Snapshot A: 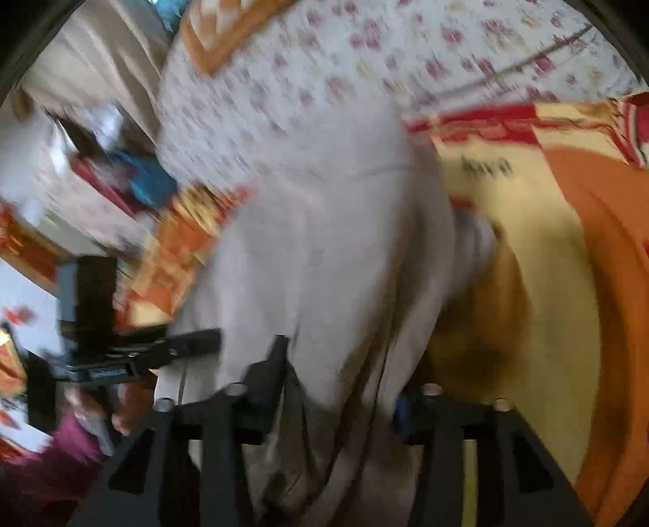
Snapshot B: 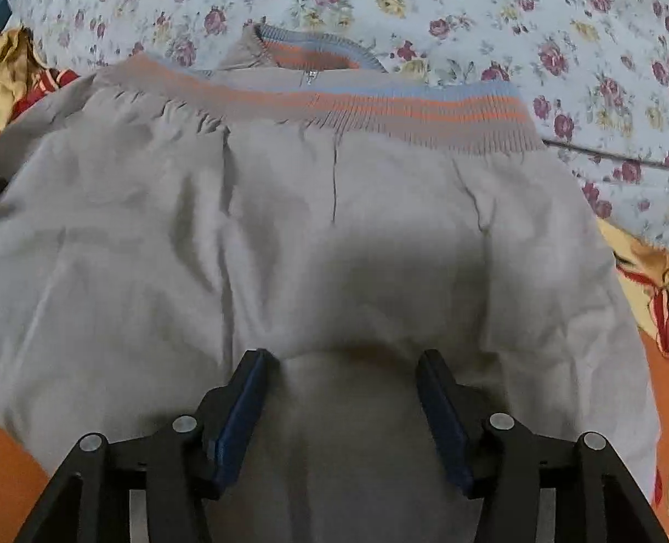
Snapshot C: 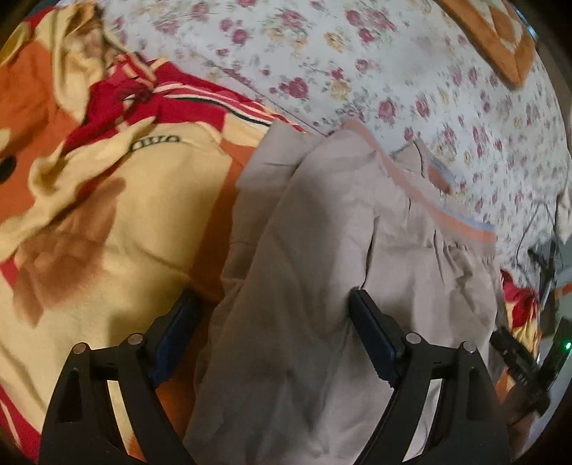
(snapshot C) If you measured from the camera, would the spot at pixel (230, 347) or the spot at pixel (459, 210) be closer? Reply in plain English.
The spot at pixel (230, 347) is nearer the lens.
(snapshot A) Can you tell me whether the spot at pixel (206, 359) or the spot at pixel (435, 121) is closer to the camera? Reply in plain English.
That's the spot at pixel (206, 359).
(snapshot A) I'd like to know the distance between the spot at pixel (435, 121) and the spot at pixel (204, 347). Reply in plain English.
approx 0.351m
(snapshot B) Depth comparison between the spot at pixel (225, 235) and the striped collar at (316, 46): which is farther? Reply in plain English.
The striped collar at (316, 46) sits farther back.
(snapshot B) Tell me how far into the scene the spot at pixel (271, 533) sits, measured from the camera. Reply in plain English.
Estimated at 0.081m.
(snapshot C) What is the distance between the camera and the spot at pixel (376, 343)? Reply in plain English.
Its depth is about 0.075m.
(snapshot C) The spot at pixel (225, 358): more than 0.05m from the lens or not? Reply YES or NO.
YES.
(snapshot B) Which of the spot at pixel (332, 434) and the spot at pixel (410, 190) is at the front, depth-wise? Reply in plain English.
The spot at pixel (332, 434) is in front.
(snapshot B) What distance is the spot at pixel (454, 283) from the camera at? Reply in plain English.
Approximately 0.128m.
